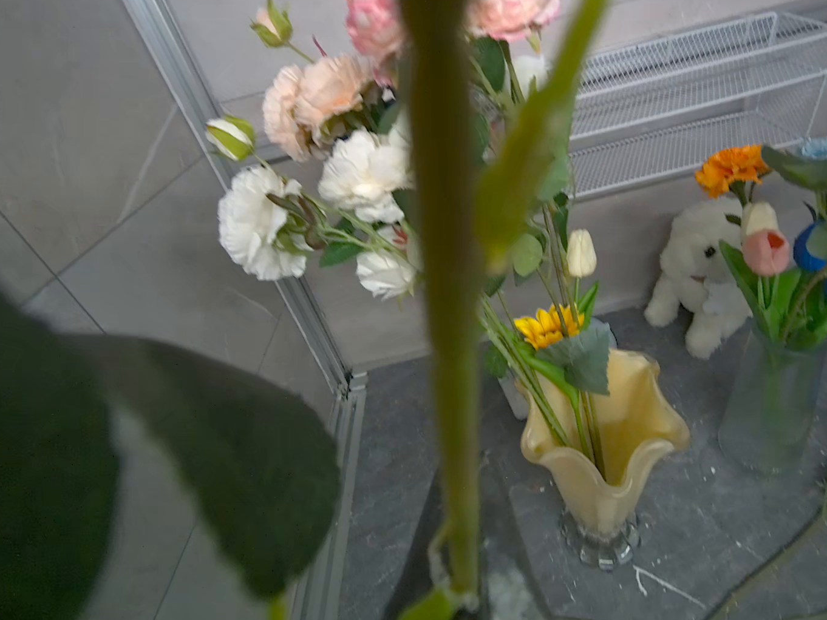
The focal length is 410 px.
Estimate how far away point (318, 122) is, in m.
0.30
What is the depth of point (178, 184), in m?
0.49
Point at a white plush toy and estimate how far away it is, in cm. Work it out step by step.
Location: (697, 284)
Opposite edges: (686, 209), (702, 358)
Apparent size = √((702 − 686)² + (358 − 209)²) = 150 px
True size ≈ 22.8 cm
Depth = focal length × true size ÷ apparent size = 410 × 22.8 ÷ 150 = 62.3 cm
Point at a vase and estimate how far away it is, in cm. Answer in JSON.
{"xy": [633, 413], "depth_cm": 39.8}
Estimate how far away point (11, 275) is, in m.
0.30
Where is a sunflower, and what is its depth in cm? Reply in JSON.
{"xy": [733, 165], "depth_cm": 41.2}
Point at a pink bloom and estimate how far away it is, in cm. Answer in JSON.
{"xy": [511, 6], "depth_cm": 23.4}
